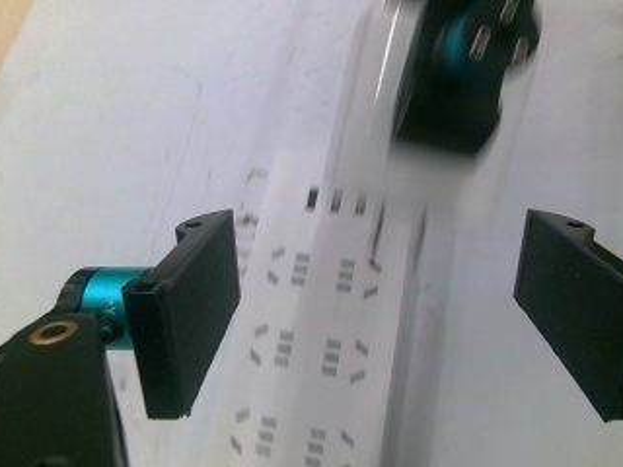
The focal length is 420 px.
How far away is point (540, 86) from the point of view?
25.6 cm

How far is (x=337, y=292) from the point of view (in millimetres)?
219

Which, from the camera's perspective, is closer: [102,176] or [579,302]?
[579,302]

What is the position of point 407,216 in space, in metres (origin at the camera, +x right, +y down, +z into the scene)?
(0.052, -0.009, 0.222)

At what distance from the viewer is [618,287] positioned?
7.2 centimetres

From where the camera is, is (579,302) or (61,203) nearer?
(579,302)

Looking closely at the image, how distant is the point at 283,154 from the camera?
0.252 m

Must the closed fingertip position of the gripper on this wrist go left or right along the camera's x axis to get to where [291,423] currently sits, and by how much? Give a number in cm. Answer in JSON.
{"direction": "left", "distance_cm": 2.7}

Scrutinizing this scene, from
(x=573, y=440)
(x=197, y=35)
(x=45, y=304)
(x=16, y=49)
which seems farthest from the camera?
(x=16, y=49)

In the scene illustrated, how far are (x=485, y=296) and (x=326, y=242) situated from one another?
93 millimetres

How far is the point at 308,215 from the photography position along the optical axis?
0.236 m

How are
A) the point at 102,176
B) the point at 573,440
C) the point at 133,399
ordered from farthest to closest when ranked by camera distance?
the point at 102,176
the point at 133,399
the point at 573,440

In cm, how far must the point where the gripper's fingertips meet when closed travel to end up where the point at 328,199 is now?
12.7

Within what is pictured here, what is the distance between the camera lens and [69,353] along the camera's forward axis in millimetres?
64

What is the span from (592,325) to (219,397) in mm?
184

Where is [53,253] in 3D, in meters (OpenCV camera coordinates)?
(-0.180, 0.014, 0.307)

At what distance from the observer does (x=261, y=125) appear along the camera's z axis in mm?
298

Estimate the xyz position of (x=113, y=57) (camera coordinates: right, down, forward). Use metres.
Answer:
(-0.160, -0.144, 0.355)

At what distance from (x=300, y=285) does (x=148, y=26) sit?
0.271 meters

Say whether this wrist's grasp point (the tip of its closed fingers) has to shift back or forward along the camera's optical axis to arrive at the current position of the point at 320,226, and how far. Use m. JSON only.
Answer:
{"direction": "forward", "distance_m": 0.120}

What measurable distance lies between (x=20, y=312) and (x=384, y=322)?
9.84 inches

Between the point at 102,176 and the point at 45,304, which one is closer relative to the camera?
the point at 45,304

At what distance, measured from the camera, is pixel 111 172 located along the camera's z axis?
1.041ft

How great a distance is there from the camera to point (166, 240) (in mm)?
288

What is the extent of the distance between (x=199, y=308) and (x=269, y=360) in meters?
0.137

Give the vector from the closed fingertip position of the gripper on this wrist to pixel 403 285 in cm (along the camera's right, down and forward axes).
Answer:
(3.0, 1.9, 10.0)

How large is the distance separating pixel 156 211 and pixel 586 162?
27.5 centimetres
